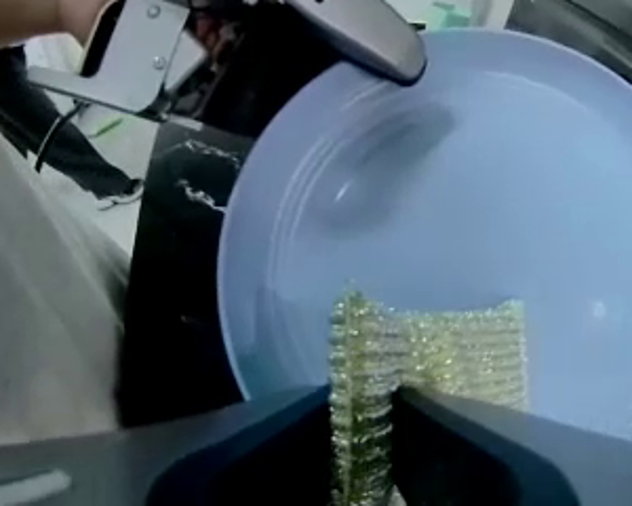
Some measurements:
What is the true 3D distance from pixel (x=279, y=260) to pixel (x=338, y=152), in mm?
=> About 60 millimeters
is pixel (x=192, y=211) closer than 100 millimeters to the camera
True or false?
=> False
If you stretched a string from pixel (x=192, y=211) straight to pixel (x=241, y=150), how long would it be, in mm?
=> About 83 millimeters
